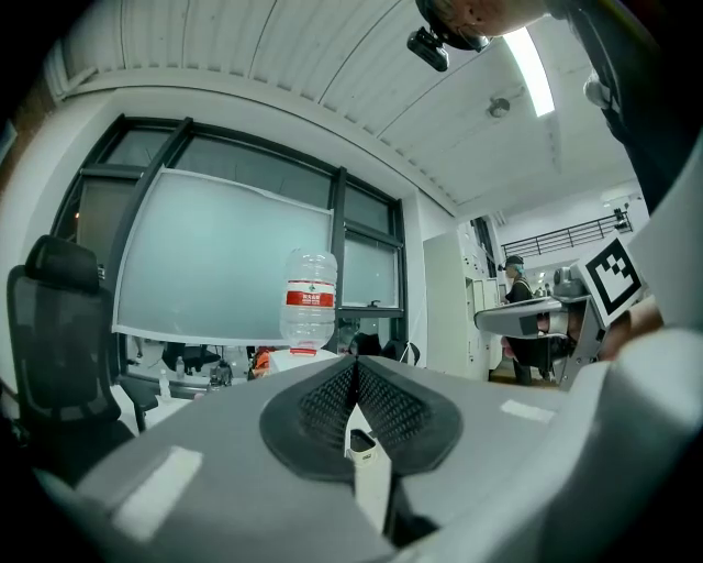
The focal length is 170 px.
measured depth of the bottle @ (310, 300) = 0.62 meters
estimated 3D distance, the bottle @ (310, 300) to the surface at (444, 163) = 2.30 meters
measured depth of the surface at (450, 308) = 1.39 meters
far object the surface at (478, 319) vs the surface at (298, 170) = the surface at (298, 170)
